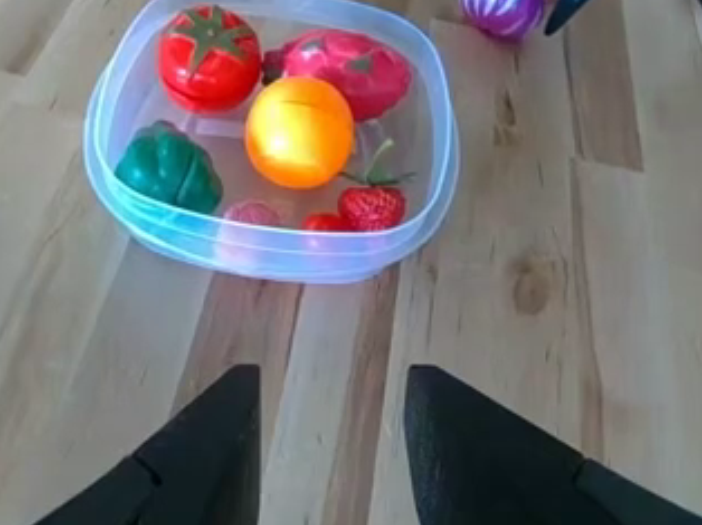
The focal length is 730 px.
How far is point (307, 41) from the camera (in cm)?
36.4
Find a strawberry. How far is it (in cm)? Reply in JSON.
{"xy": [372, 202], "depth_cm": 32.6}
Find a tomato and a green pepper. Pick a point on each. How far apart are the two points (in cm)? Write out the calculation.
Tomato: at (209, 50), depth ≈ 35.2 cm
Green pepper: at (164, 168), depth ≈ 31.6 cm
Difference across the image ≈ 6.5 cm
Depth difference = 35.2 − 31.6 = 3.6 cm
Total distance = √(difference across the image² + depth difference²) = √(6.5² + 3.6²) = 7.4 cm
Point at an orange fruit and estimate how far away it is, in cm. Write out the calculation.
Pixel: (302, 121)
Opposite edges: (300, 77), (300, 188)
Apparent size = 188 − 77 = 111 px
True size ≈ 5.2 cm
Distance from the camera = focal length × true size / apparent size = 730 × 5.2 / 111 = 34.2 cm
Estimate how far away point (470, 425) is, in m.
0.08
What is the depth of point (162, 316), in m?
0.32
